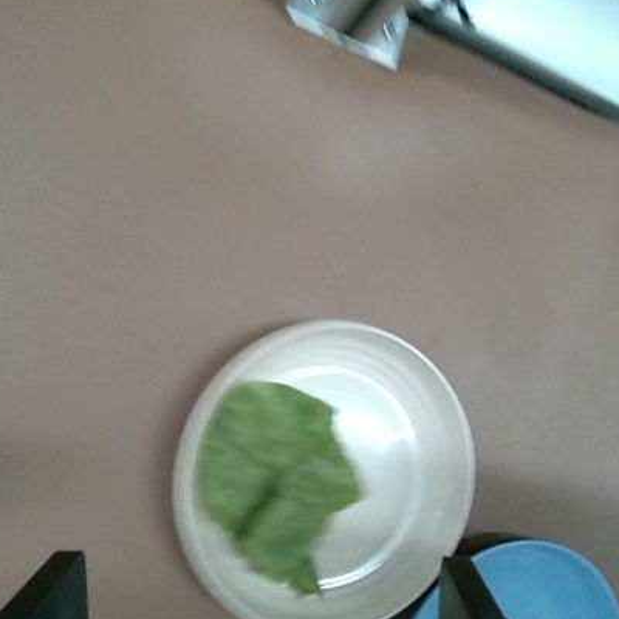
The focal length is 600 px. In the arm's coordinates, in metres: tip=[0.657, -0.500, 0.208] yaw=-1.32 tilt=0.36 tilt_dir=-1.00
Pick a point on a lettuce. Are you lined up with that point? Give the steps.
Lettuce: at (274, 485)
Going straight down, the gripper lands at: (168, 470)
Gap right in the image ~ 0.059 m
Gap up in the image ~ -0.008 m
Image right, in the arm's axes = (cos(yaw), sin(yaw)) = (cos(-1.32), sin(-1.32)) = (0.248, -0.969)
Image up, in the arm's axes = (-sin(yaw), cos(yaw)) = (0.969, 0.248)
Move = gap right * image right + gap up * image up = 0.059 * (0.248, -0.969) + (-0.008) * (0.969, 0.248) = (0.007, -0.059) m
Target = tip + move = (0.657, -0.500) + (0.007, -0.059) = (0.664, -0.559) m
Distance to move = sqrt(0.007**2 + (-0.059)**2) = 0.059 m
Lined up (within 0.02 m)? 0.059 >= 0.02, so no
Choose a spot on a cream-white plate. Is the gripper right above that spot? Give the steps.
Cream-white plate: at (429, 444)
Going straight down, the gripper lands at: (168, 470)
Gap right in the image ~ 0.172 m
Gap up in the image ~ 0.009 m
Image right, in the arm's axes = (cos(yaw), sin(yaw)) = (cos(-1.32), sin(-1.32)) = (0.248, -0.969)
Image up, in the arm's axes = (-sin(yaw), cos(yaw)) = (0.969, 0.248)
Move = gap right * image right + gap up * image up = 0.172 * (0.248, -0.969) + 0.009 * (0.969, 0.248) = (0.051, -0.164) m
Target = tip + move = (0.657, -0.500) + (0.051, -0.164) = (0.708, -0.664) m
Distance to move = sqrt(0.051**2 + (-0.164)**2) = 0.172 m
Lined up (within 0.02 m)? 0.172 >= 0.02, so no
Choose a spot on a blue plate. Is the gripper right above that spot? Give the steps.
Blue plate: at (560, 599)
Going straight down, the gripper lands at: (168, 470)
Gap right in the image ~ 0.286 m
Gap up in the image ~ -0.115 m
Image right, in the arm's axes = (cos(yaw), sin(yaw)) = (cos(-1.32), sin(-1.32)) = (0.248, -0.969)
Image up, in the arm's axes = (-sin(yaw), cos(yaw)) = (0.969, 0.248)
Move = gap right * image right + gap up * image up = 0.286 * (0.248, -0.969) + (-0.115) * (0.969, 0.248) = (-0.041, -0.306) m
Target = tip + move = (0.657, -0.500) + (-0.041, -0.306) = (0.616, -0.806) m
Distance to move = sqrt((-0.041)**2 + (-0.306)**2) = 0.309 m
Lined up (within 0.02 m)? 0.309 >= 0.02, so no
